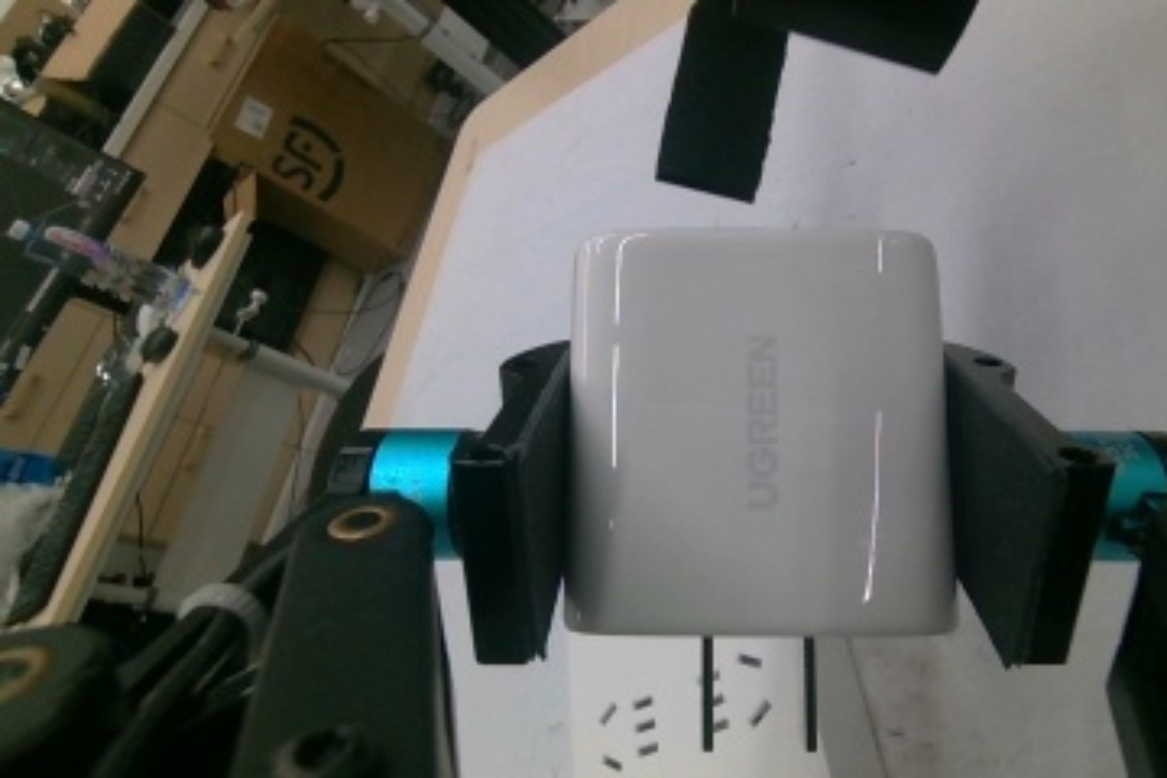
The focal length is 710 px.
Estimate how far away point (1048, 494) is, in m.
0.061
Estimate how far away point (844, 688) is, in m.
0.191
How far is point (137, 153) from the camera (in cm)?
219.7
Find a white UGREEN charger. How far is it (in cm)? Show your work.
Position in the image: (760, 481)
Opposite edges: (572, 432), (944, 432)
Span in the image = 944 - 572 = 372 px
Physical span ~ 4.2 cm
Depth = focal length * physical span / span in the image = 710 * 4.2 / 372 = 8.0 cm
